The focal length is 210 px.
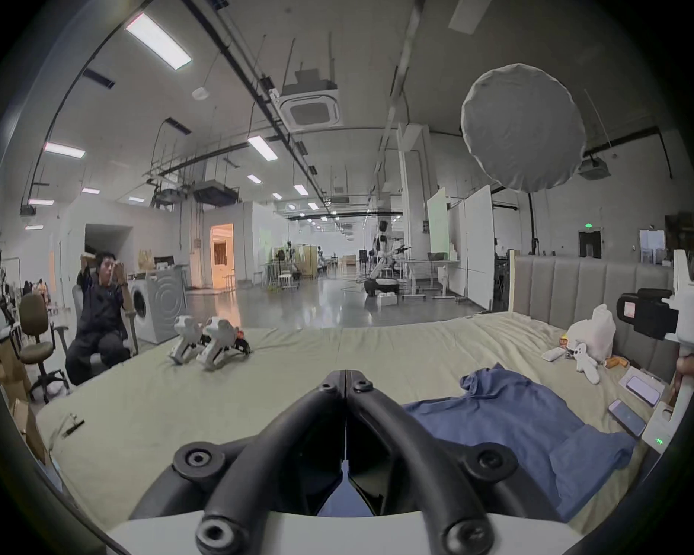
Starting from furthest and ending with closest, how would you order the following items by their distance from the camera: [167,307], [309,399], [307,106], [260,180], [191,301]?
[260,180] → [191,301] → [307,106] → [167,307] → [309,399]

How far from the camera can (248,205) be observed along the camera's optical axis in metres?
6.419

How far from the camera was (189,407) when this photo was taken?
0.391m

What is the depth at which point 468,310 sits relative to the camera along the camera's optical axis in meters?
2.823

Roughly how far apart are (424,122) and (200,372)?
277.84 inches

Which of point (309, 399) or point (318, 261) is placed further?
point (318, 261)

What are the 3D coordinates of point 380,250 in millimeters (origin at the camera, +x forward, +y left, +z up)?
(4182, -673, 543)

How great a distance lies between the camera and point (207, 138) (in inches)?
167.67

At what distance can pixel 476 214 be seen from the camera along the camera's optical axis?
8.981 feet

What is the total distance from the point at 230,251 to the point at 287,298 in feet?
11.915

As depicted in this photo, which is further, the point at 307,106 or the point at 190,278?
the point at 190,278

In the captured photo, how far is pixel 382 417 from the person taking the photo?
0.067 m

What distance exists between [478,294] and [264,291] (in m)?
4.936

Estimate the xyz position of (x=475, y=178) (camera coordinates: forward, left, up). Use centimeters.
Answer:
(621.2, -465.9, 359.7)

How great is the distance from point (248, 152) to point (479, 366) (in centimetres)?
734.1

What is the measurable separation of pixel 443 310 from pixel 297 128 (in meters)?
3.952

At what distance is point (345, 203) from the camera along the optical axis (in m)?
7.533

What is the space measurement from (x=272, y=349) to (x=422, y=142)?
22.958ft

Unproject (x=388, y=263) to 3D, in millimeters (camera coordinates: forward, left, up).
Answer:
(4392, -880, 296)

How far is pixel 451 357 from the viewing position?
66.4 cm

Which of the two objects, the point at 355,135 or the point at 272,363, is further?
the point at 355,135

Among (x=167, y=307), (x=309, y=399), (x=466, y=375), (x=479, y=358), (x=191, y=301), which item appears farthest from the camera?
(x=191, y=301)

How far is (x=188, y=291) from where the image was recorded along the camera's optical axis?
218.18 inches
